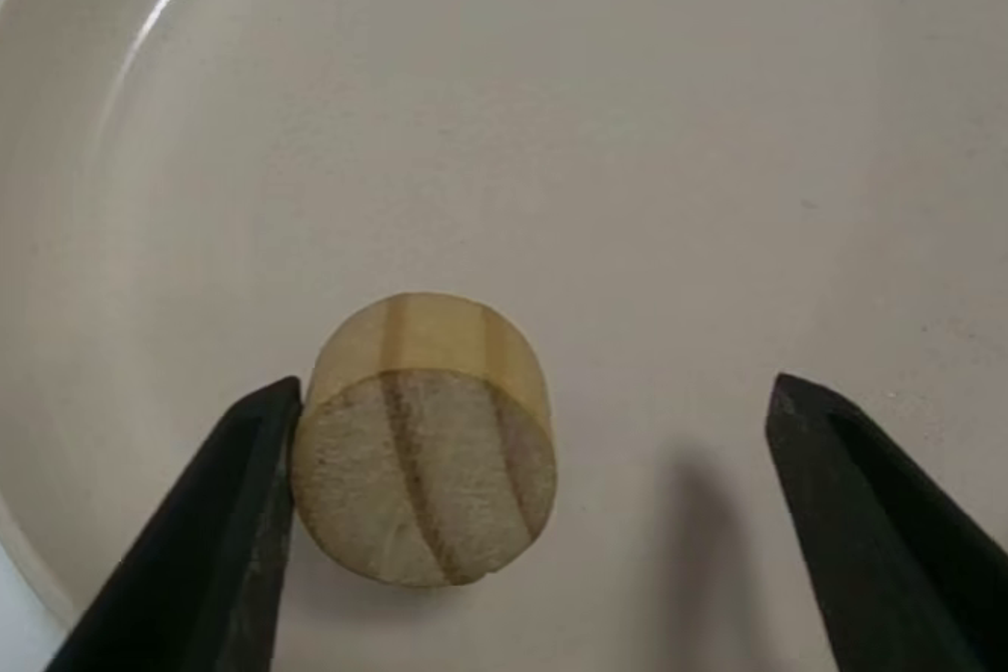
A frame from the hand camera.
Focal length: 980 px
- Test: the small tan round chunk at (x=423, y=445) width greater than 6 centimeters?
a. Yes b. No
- b
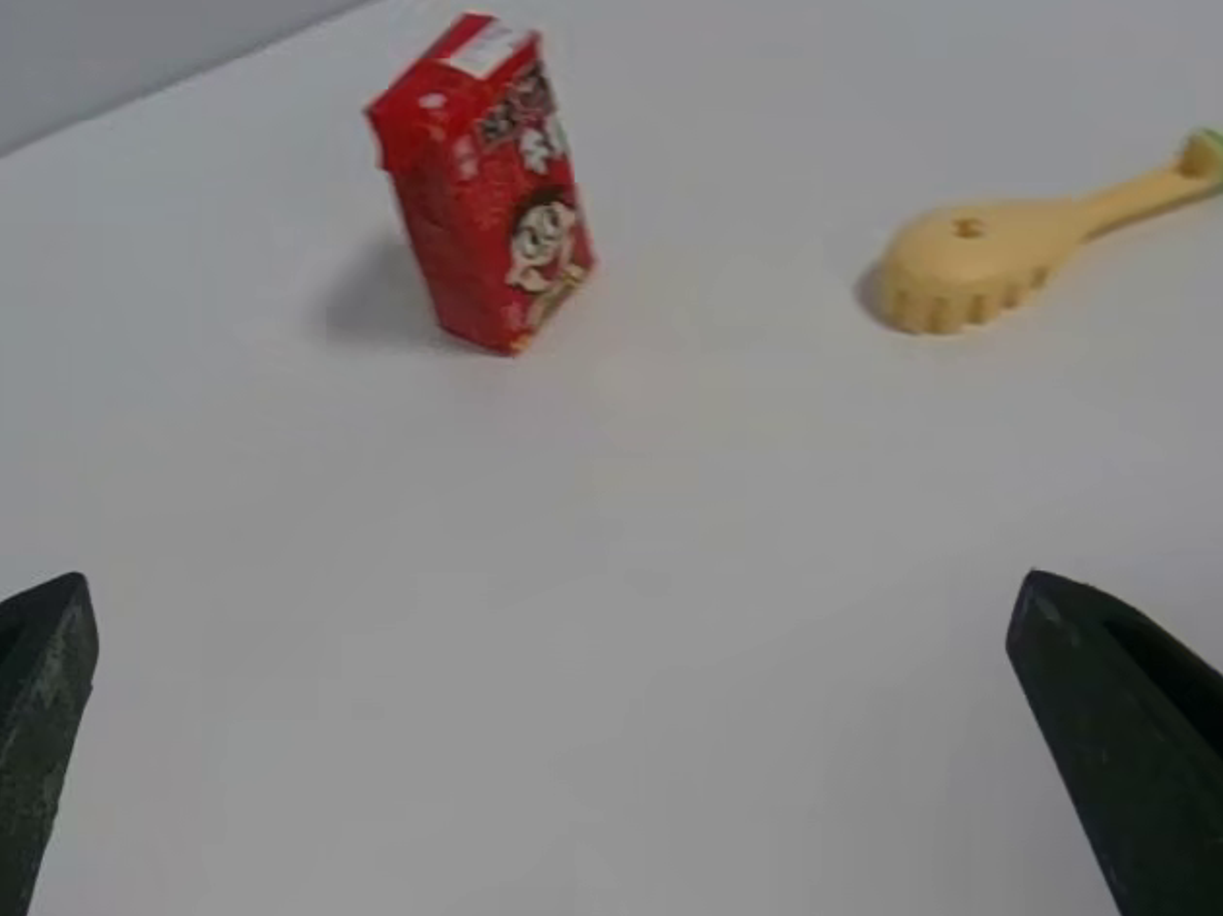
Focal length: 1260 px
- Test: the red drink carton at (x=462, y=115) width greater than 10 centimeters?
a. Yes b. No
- b
